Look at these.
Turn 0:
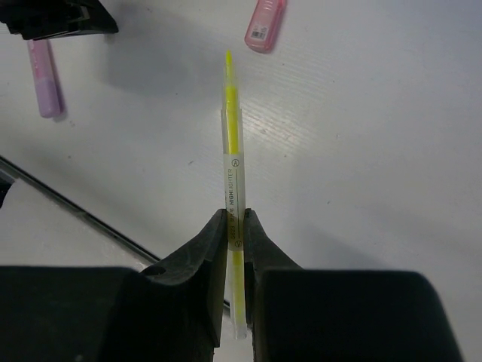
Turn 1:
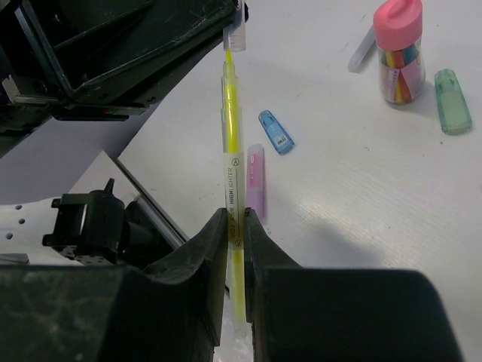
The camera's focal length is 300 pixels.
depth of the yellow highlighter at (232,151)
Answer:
roughly 13.9 centimeters
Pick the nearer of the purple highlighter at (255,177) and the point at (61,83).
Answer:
the point at (61,83)
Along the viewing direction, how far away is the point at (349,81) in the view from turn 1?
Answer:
roughly 41.5 centimeters
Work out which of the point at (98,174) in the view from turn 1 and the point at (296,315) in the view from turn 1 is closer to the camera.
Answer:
the point at (296,315) in the view from turn 1
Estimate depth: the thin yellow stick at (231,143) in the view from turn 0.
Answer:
roughly 13.9 centimeters
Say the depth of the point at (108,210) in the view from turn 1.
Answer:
roughly 36.3 centimeters
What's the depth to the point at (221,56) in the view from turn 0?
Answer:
roughly 30.3 centimeters
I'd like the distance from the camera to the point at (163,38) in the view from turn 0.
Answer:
roughly 32.0 centimeters
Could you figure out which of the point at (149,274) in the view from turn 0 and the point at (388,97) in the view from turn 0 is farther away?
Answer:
the point at (388,97) in the view from turn 0
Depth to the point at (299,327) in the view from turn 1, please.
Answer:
roughly 3.0 centimeters
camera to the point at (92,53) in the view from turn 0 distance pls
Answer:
roughly 34.4 centimeters
